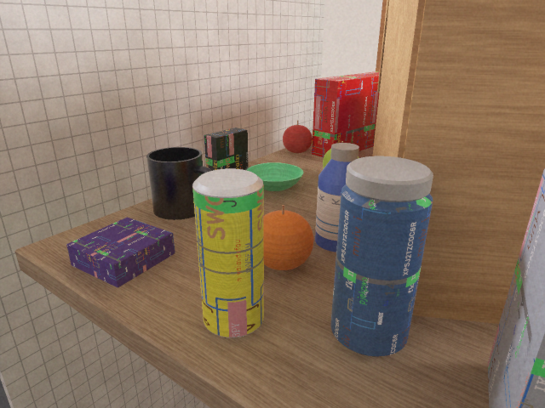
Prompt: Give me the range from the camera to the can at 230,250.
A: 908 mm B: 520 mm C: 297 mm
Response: C

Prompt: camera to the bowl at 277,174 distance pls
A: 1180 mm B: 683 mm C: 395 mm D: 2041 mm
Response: B

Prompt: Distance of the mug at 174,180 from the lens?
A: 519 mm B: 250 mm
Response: A

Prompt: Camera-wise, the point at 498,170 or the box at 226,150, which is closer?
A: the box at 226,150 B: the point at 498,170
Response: B

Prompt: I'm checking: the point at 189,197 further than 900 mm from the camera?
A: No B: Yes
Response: A

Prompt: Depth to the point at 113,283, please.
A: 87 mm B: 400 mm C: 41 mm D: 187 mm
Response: B

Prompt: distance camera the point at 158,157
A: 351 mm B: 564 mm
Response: B

